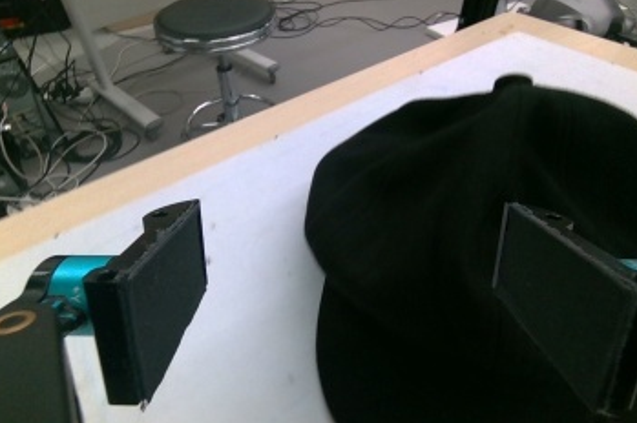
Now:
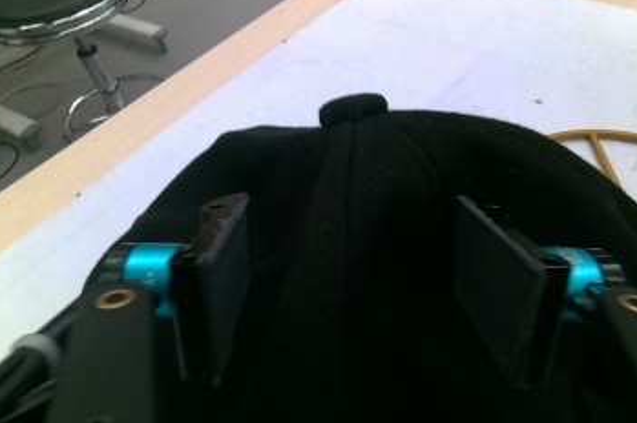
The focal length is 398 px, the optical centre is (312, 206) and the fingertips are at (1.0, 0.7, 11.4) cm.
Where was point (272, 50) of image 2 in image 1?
[412, 76]
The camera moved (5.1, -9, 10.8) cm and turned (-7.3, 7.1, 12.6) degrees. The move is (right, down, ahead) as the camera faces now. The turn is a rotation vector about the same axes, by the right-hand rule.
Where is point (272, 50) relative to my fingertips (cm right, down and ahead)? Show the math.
In image 1: (412, 76)
Lens distortion: small
Without the rotation = (412, 76) rotated by (7.3, -7.1, -12.6) degrees = (328, 6)
Shift in x = 328 - 272 = 56 px
Pixels from centre = 328 - 312 = 16 px
Depth = (focal length * move right - pixels from centre * move ahead) / shift = (398 * 5.1 - 16 * 10.8) / 56 = (2029.8 - 172.8) / 56 = 1857 / 56 = 33.2 cm
Right of the camera = (x - centre x) * depth / focal length = (272 - 312) * 33.2 / 398 = -3.3 cm
Down from the camera = (y - centre y) * depth / focal length = (50 - 206) * 33.2 / 398 = -13.0 cm
Offset = (right, down, depth) - fingertips = (-3.3, -13.0, 33.2) - (1.0, 0.7, 11.4) = (-4.3, -13.7, 21.8) cm
Between the fingers? no
